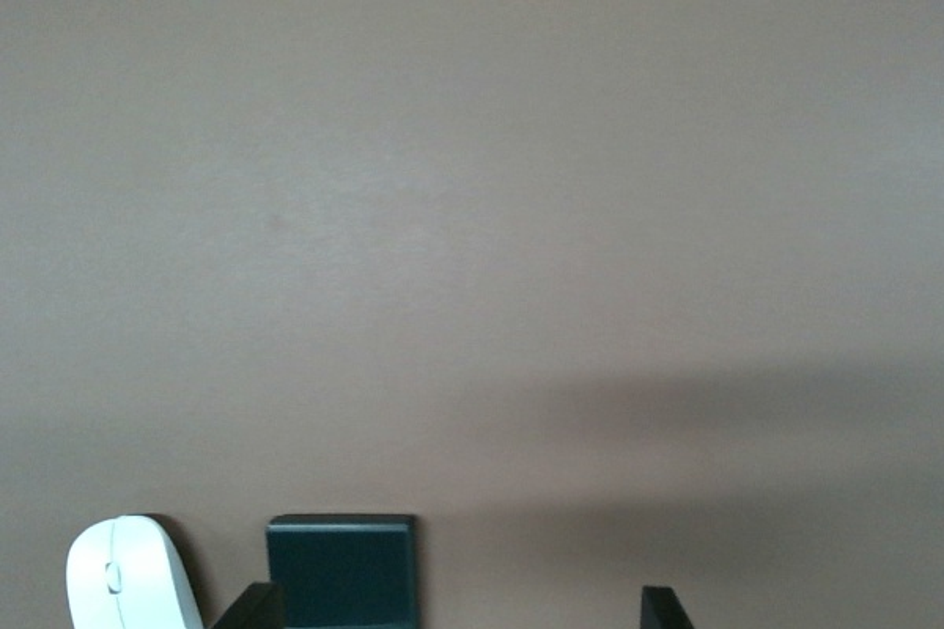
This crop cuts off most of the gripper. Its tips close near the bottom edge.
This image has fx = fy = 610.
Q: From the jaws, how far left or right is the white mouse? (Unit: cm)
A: left: 17.1
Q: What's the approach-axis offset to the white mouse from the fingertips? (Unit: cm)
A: 12.6
